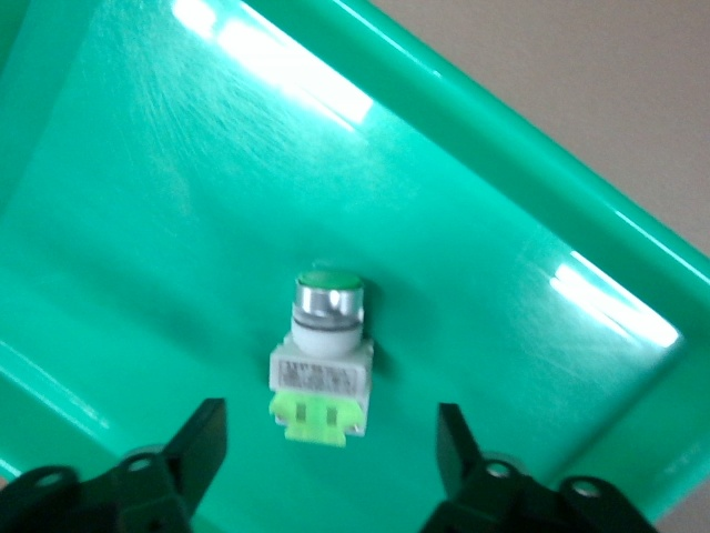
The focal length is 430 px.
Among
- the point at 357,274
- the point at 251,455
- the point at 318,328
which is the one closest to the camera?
the point at 318,328

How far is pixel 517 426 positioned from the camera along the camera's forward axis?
0.183 m

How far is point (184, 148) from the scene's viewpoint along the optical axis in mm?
173

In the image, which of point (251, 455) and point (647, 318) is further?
point (251, 455)

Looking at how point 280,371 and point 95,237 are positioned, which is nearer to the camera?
point 280,371

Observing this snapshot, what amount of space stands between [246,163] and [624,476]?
7.67 inches

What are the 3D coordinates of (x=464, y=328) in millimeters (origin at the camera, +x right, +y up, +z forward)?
(43, -23, 176)

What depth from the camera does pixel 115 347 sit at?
199mm

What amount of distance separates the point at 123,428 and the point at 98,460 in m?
0.021

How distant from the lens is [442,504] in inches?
3.51

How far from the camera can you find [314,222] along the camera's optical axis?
17.4cm

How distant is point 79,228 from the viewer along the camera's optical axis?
18.7 cm

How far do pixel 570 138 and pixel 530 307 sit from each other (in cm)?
6.5

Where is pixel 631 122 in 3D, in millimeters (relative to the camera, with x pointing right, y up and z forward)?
(98, 53, 153)

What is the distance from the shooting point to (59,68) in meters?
0.172

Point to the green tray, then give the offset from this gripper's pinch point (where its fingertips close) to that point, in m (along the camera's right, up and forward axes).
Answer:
[168,168], offset (-0.068, 0.104, 0.011)

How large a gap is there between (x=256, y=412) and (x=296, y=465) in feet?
0.105

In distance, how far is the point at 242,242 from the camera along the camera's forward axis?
0.587ft
